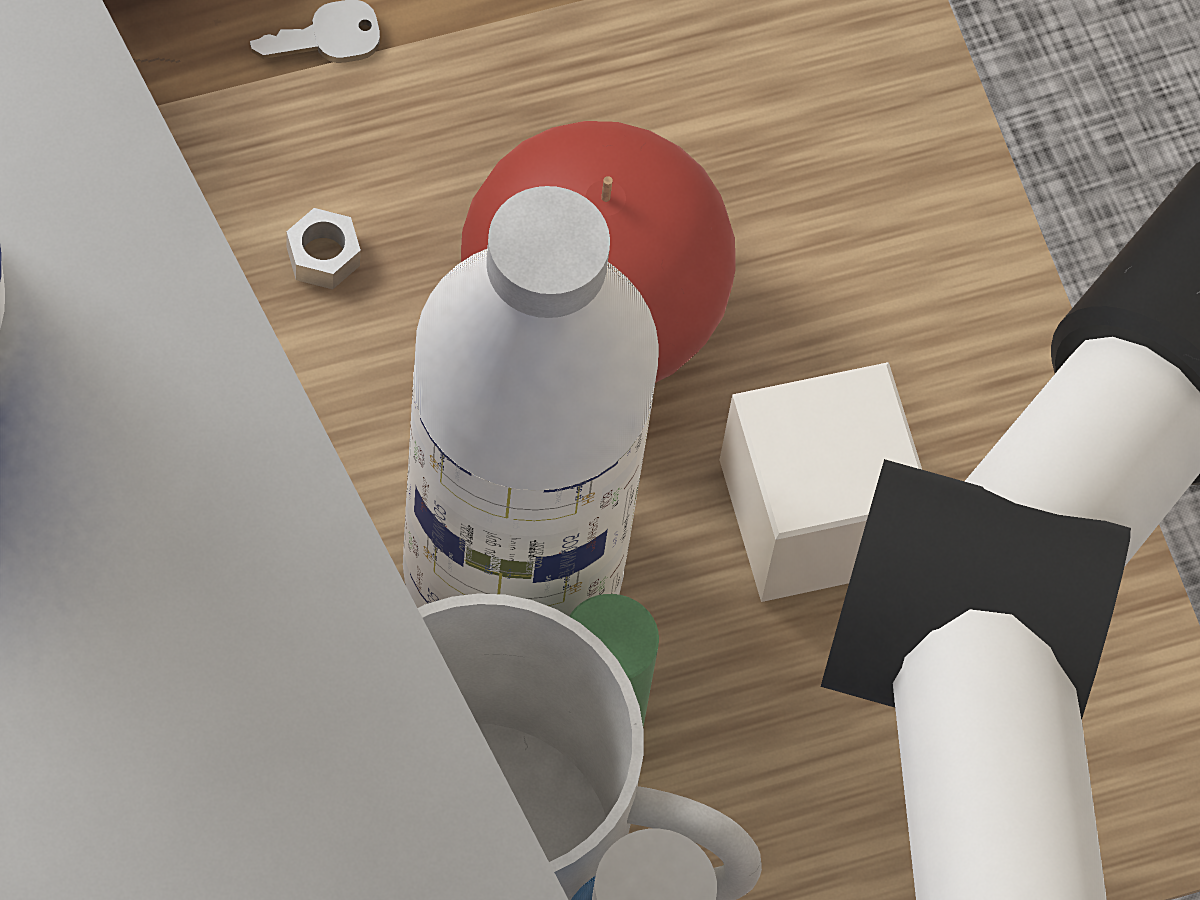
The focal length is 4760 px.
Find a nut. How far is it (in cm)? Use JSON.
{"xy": [323, 229], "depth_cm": 138.5}
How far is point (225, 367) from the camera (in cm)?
98.6
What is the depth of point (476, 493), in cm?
124.0
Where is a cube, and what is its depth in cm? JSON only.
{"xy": [811, 473], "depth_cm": 131.7}
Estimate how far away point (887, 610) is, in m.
1.022
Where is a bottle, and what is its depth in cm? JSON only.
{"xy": [529, 413], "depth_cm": 120.3}
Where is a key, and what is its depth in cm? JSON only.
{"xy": [327, 34], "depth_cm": 141.5}
